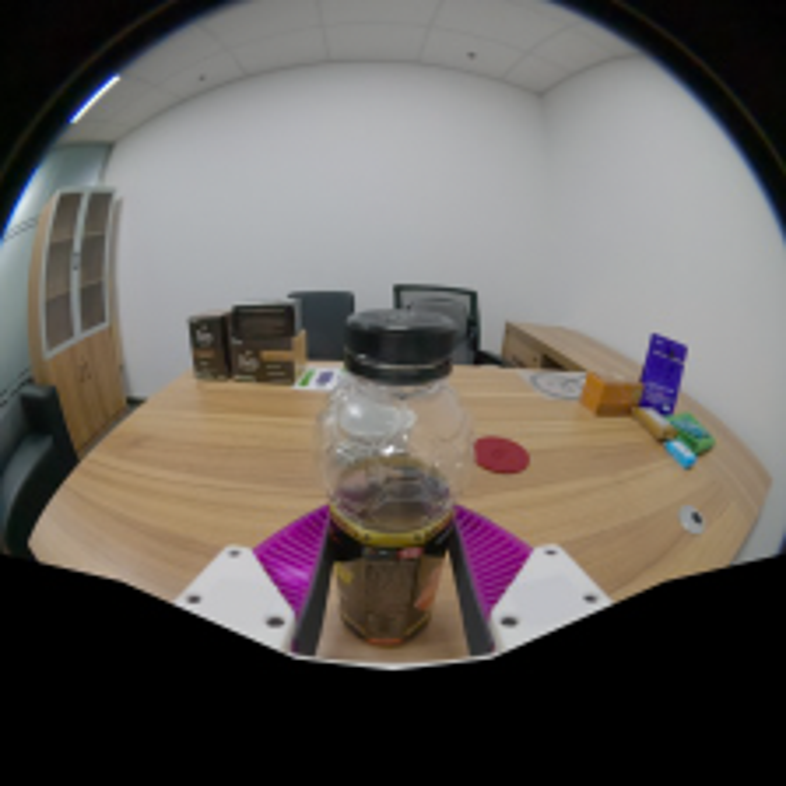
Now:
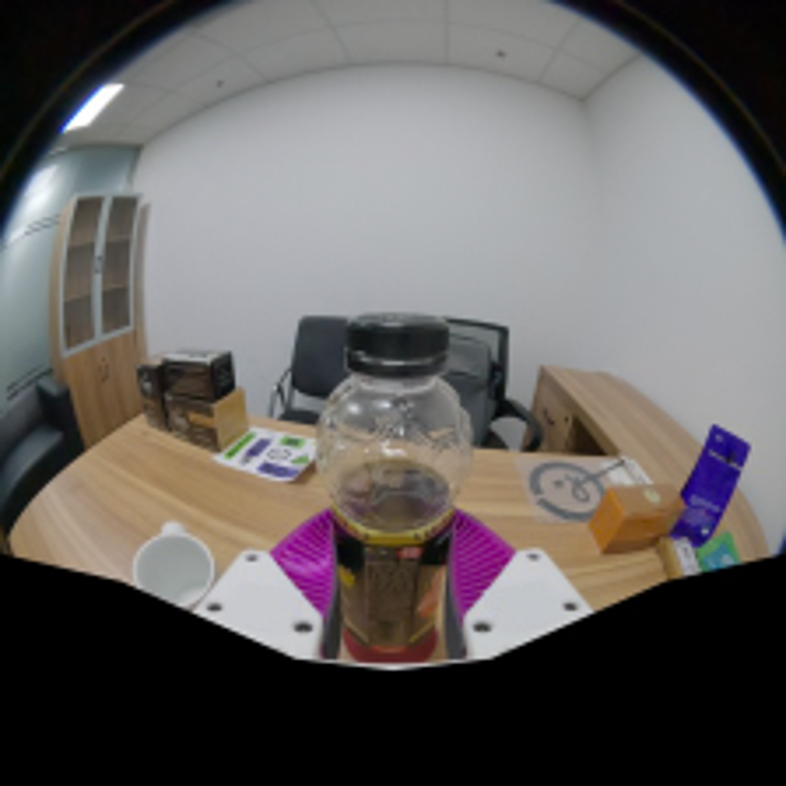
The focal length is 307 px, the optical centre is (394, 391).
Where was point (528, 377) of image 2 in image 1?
[496, 331]
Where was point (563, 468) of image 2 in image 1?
[550, 375]
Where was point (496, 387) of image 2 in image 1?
[472, 339]
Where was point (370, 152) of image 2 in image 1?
[347, 142]
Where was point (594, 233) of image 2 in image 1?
[546, 210]
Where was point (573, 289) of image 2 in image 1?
[528, 258]
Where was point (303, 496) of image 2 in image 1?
hidden
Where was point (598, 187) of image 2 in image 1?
[550, 171]
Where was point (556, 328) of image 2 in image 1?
[514, 291]
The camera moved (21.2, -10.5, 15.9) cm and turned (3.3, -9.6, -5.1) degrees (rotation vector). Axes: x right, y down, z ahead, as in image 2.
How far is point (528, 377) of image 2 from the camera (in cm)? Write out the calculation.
In image 1: (496, 331)
Lens distortion: too large to triangulate
Estimated depth ≈ 155.8 cm
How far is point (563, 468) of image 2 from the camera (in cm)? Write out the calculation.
In image 1: (550, 375)
Lens distortion: too large to triangulate
Estimated depth ≈ 51.4 cm
